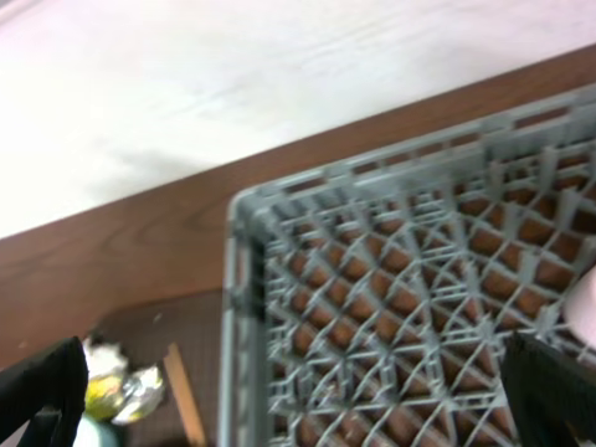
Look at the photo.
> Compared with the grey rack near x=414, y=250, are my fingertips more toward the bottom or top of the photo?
bottom
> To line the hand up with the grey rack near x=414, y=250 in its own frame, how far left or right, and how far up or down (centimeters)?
14.0 to the right, 16.6 down
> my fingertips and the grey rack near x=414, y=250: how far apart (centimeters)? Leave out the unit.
42.4
